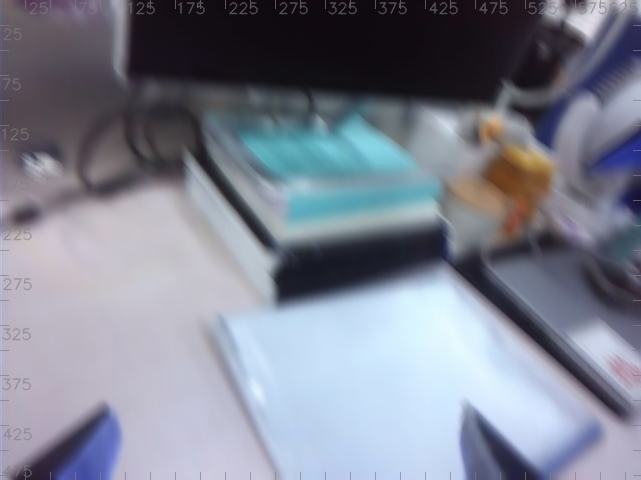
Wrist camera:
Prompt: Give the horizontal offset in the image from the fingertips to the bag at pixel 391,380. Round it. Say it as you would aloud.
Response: right six centimetres

